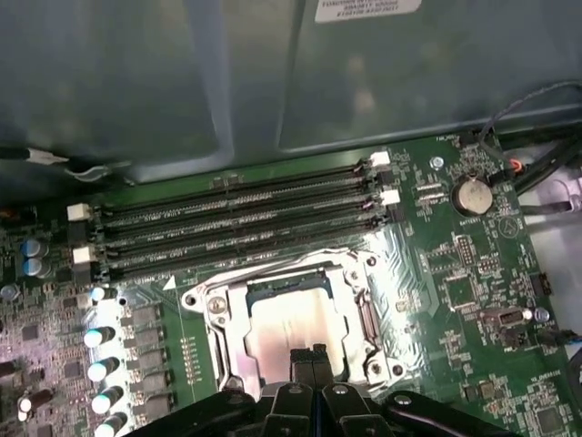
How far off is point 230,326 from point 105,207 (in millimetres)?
85

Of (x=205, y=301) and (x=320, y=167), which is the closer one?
(x=205, y=301)

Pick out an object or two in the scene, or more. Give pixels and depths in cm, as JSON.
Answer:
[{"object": "thin metal lever", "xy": [302, 257], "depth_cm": 18.5}, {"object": "coin battery", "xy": [473, 196], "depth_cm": 19.8}, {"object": "cpu cover", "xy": [231, 336], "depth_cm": 17.2}]

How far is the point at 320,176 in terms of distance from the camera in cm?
19.3

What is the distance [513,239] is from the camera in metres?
0.203

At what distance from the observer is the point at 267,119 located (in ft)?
0.495

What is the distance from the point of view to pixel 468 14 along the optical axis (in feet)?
0.356

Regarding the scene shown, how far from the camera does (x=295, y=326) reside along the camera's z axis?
17.3 centimetres

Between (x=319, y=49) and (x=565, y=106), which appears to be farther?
(x=565, y=106)

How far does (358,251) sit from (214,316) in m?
0.080

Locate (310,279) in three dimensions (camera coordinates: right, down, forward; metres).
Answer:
(0.011, 0.028, 0.181)

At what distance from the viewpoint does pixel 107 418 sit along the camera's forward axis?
0.532 feet

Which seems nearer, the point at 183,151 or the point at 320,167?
the point at 183,151

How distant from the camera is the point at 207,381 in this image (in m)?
0.172

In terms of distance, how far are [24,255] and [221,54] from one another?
14.3cm

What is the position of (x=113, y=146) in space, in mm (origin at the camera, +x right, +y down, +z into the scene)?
(-73, -32, 150)

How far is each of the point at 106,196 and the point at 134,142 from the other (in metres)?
0.046

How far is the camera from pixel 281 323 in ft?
0.567
